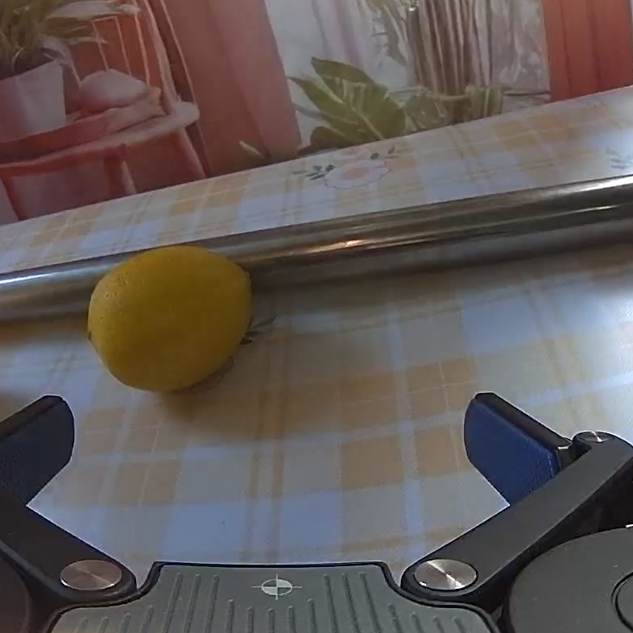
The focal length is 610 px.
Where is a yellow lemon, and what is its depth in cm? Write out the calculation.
Pixel: (169, 314)
Edge pixels: (88, 318), (249, 318)
Apparent size = 249 − 88 = 161 px
True size ≈ 6.0 cm
Depth = focal length × true size / apparent size = 610 × 6.0 / 161 = 22.7 cm
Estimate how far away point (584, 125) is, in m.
0.332
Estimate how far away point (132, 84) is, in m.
0.670
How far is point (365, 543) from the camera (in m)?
0.157
